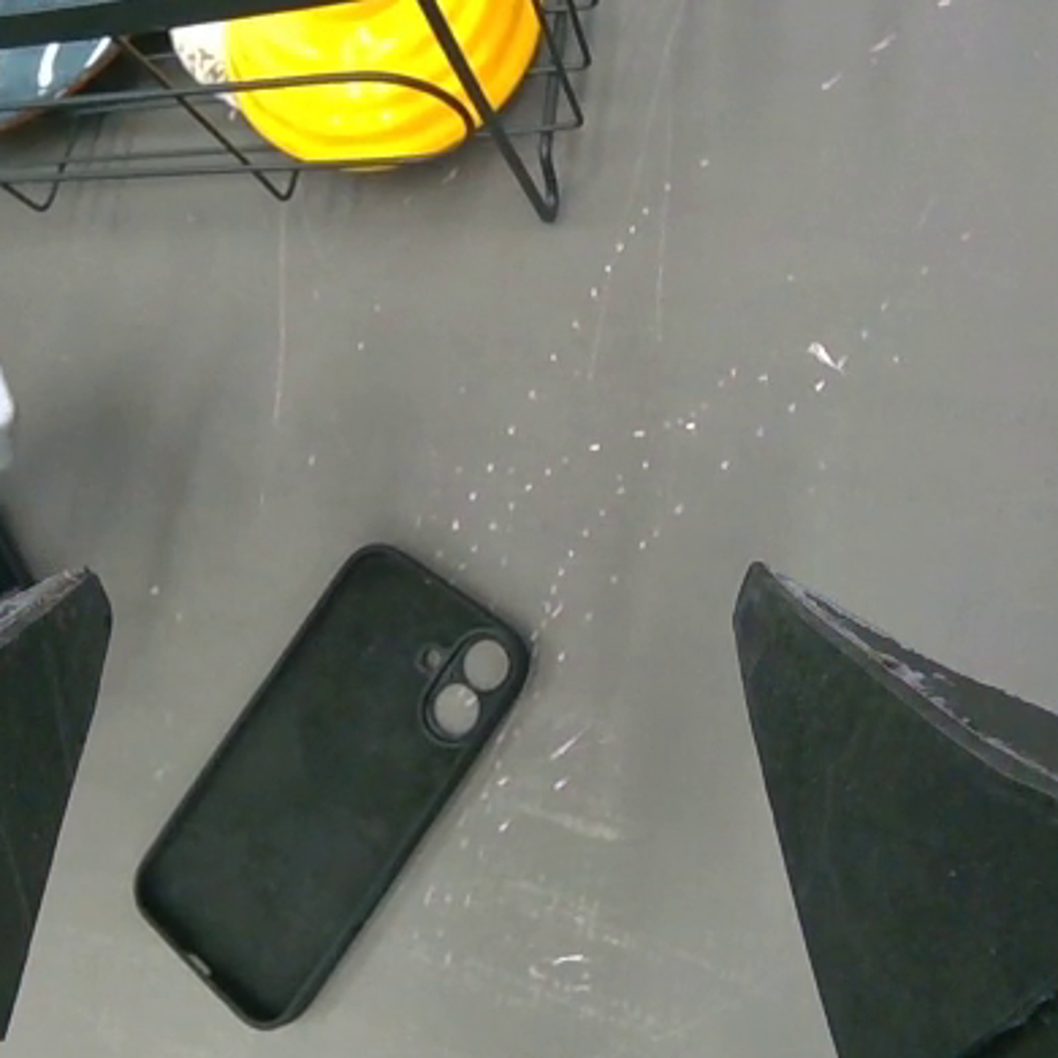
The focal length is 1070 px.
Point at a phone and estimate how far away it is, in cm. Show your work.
Pixel: (402, 671)
Edge pixels: (198, 972), (459, 591)
Span in pixels = sqrt((459 - 198)^2 + (972 - 591)^2) = 462 px
True span ≈ 15.3 cm
Depth = focal length * true span / span in pixels = 1070 * 15.3 / 462 = 35.4 cm
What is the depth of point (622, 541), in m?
0.355
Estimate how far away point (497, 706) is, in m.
0.347
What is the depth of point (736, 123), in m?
0.388
